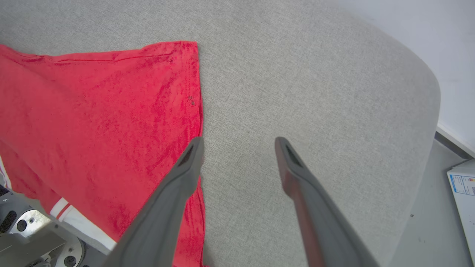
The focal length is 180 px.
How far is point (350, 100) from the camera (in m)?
0.266
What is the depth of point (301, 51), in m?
0.268
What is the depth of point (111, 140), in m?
0.222
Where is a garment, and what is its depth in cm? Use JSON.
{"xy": [101, 109], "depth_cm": 22.6}
